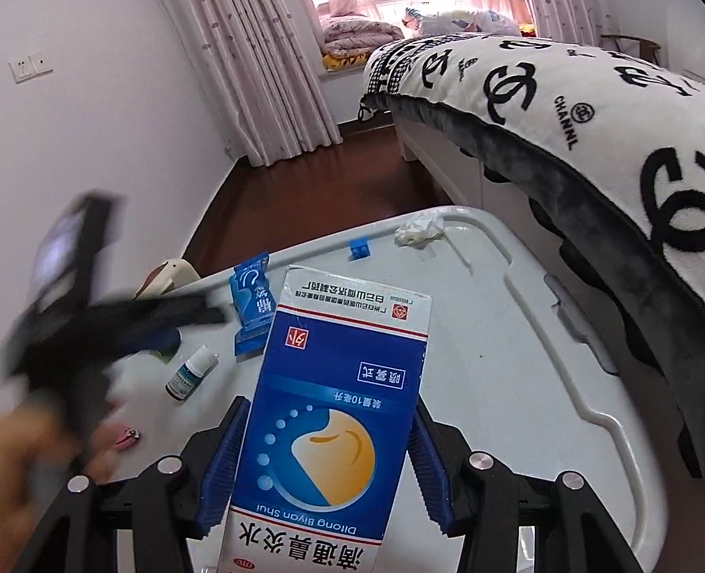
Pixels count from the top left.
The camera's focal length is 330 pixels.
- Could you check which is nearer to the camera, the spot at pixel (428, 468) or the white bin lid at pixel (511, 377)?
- the spot at pixel (428, 468)
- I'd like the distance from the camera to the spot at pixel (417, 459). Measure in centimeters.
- about 9.5 centimeters
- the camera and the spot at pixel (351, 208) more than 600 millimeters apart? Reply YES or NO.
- YES
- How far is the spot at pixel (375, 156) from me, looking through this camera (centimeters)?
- about 160.6 centimeters
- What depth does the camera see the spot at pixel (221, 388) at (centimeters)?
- about 28.5 centimeters
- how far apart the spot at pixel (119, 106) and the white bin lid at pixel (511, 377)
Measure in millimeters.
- about 1347 millimeters
